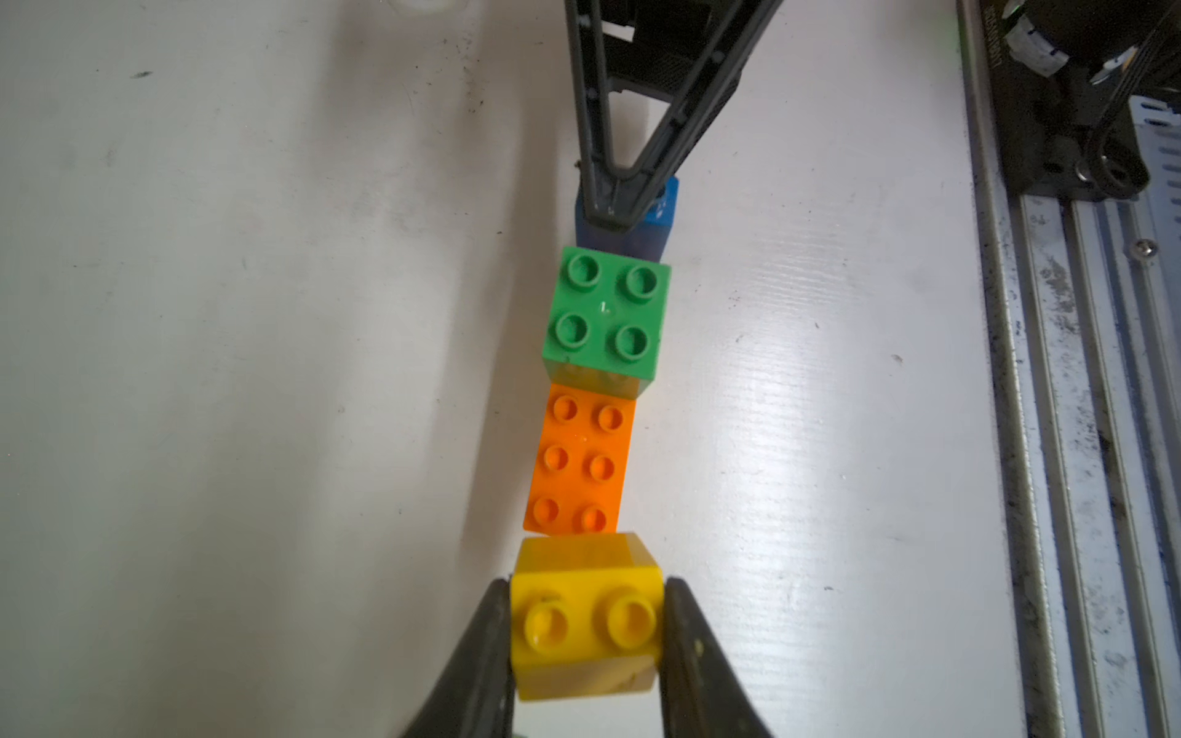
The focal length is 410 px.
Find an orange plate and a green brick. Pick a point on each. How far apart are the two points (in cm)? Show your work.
Orange plate: at (580, 467), depth: about 13.4 cm
Green brick: at (600, 352), depth: about 11.2 cm
Difference across the image: about 3.5 cm
Depth difference = 13.4 - 11.2 = 2.2 cm
Straight-line distance = sqrt(difference across the image^2 + depth difference^2) = sqrt(3.5^2 + 2.2^2) = 4.1 cm
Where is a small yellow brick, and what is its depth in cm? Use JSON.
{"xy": [588, 582], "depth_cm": 8.7}
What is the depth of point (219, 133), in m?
0.228
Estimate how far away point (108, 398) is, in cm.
19.7
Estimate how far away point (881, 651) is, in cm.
18.5
